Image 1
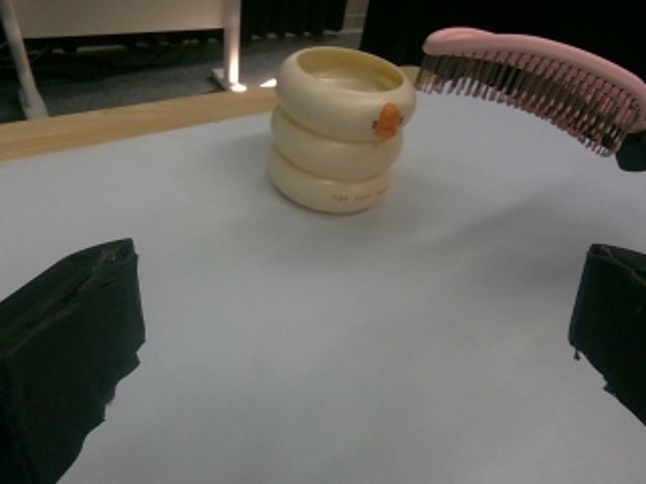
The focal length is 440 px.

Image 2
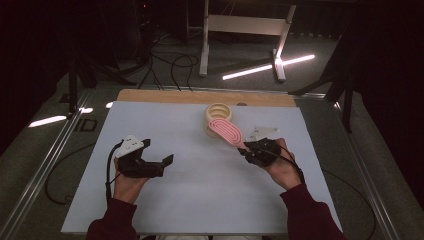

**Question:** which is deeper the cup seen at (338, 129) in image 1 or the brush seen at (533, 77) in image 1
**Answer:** cup

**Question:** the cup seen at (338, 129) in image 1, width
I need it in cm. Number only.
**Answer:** 9.8

